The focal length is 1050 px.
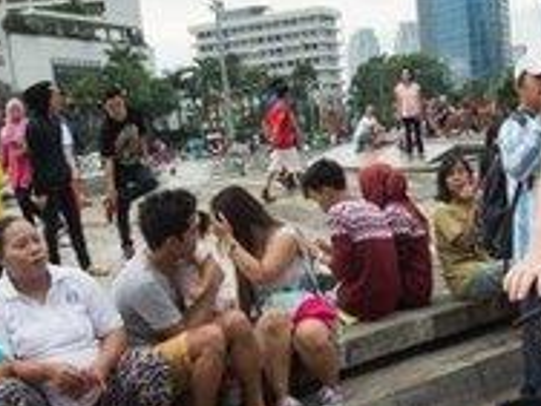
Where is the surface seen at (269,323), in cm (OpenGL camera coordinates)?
(-1, -62, -530)

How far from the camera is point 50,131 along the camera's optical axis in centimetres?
932

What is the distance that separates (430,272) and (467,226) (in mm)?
392

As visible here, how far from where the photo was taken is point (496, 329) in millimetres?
7093

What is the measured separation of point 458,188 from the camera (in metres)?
7.05

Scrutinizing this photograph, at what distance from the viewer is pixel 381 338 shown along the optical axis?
6288mm

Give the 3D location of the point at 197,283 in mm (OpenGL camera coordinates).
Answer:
(-369, -403, -5178)

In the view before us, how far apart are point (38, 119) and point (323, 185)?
3641 mm

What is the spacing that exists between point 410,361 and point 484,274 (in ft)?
2.44

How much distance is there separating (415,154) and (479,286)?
53.5 ft

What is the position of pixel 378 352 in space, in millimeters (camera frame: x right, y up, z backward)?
(636, -899, -6282)

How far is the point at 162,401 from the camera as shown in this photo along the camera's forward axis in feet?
15.4

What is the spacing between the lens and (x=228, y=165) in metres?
30.1

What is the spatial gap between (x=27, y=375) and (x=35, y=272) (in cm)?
52

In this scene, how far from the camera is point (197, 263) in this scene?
5208 mm

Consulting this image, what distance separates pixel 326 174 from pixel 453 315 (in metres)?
1.22

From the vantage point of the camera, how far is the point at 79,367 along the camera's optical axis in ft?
15.0

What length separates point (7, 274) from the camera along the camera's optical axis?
15.9 feet
